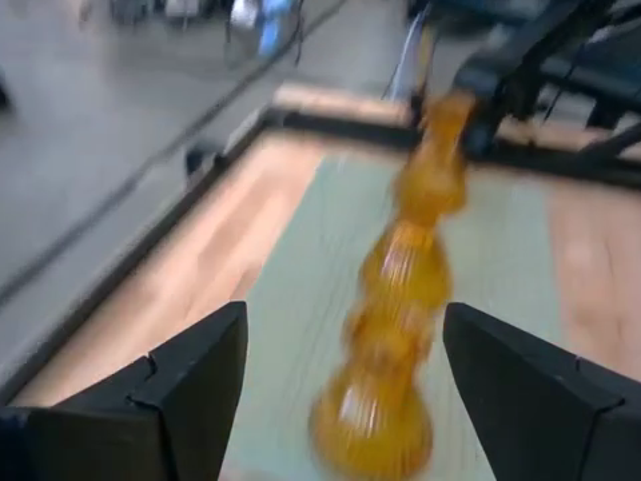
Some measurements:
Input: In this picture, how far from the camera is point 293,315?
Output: 48.5cm
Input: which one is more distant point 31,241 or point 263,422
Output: point 31,241
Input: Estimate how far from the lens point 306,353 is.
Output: 44.8cm
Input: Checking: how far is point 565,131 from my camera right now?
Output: 77.1cm
